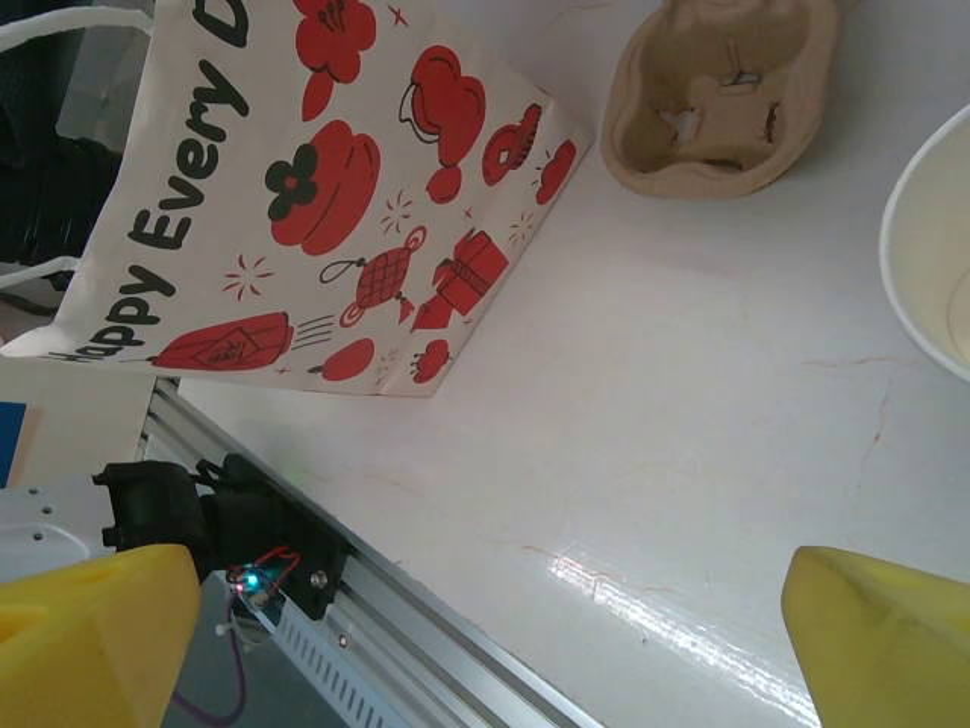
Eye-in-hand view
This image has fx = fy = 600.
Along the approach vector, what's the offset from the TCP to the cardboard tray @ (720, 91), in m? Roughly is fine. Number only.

0.28

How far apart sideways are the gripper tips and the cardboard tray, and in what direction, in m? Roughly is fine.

right by 0.12

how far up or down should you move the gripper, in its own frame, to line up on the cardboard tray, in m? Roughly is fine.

up by 0.06

